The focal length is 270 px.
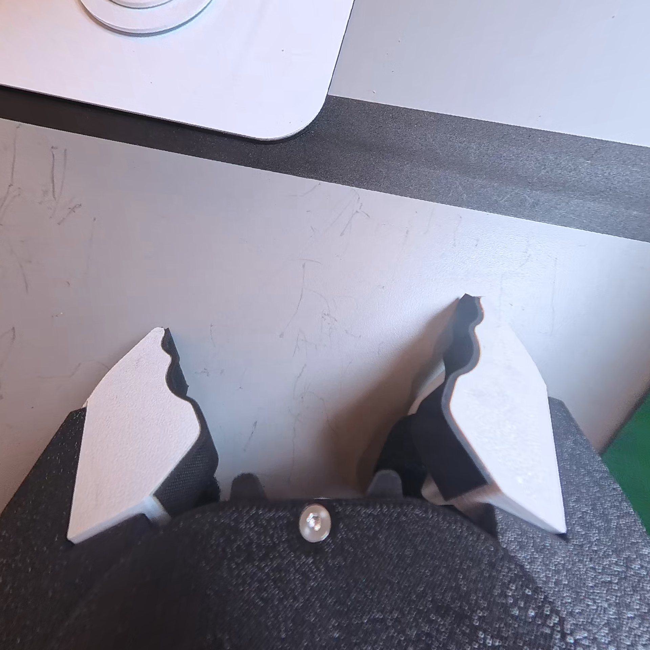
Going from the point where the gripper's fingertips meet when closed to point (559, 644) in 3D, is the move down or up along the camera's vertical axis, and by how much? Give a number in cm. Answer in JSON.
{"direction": "down", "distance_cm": 5.0}

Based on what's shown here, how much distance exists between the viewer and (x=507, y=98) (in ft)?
0.454

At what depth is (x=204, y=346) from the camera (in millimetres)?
133

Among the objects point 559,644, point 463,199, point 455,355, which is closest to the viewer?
point 559,644

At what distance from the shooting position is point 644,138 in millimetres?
133

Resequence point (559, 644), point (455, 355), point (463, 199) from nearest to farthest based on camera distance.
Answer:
point (559, 644) → point (455, 355) → point (463, 199)

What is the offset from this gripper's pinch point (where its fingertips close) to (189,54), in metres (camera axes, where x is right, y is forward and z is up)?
(-0.070, 0.001, 0.139)

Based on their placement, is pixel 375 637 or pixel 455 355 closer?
pixel 375 637

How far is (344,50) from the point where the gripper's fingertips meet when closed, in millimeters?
141

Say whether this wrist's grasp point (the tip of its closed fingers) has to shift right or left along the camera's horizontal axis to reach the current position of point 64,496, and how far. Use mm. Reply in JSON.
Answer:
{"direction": "left", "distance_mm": 53}

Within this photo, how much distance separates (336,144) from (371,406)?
0.132 metres

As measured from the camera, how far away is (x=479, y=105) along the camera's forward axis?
5.47 inches

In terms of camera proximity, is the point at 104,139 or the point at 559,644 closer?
the point at 559,644

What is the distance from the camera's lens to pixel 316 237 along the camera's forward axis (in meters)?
0.136

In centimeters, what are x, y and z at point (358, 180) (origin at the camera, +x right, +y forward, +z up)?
(1.7, 13.8, 7.3)

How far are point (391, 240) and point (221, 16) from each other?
15.4 centimetres

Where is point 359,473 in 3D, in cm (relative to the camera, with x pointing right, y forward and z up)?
(1.6, 12.3, -6.7)

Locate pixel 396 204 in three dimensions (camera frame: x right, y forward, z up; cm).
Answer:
(3.6, 13.6, 6.0)

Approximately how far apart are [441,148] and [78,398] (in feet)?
0.716

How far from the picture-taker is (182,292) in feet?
0.448

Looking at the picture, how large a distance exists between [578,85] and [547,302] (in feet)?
0.371

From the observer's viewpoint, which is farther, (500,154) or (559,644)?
(500,154)

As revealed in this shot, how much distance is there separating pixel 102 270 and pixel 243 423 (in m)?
0.107

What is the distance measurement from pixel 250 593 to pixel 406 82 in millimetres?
203

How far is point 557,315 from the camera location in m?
0.126

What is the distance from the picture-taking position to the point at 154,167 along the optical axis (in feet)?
0.473

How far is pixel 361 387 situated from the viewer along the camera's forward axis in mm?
127
